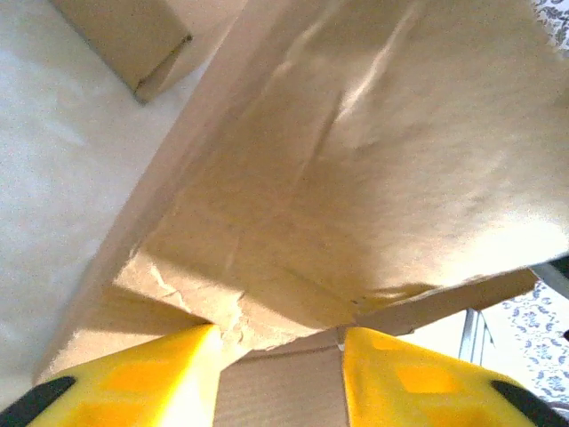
(1) Is the paper box at (356, 178) to the right or left of the gripper in the image?
a: left
b: right
Solution: b
(2) Estimate from the photo: is the cardboard box at (133, 36) within 0.3 meters of the gripper's fingertips in a straight line?
a: Yes
b: No
Solution: a
(3) down or up in the image to keep the gripper away from the paper box at (356, 178)?
a: up
b: down
Solution: b
(4) If the paper box at (356, 178) were pushed to the cardboard box at (133, 36), would it move closer to the viewer or farther from the viewer?
a: farther
b: closer
Solution: a
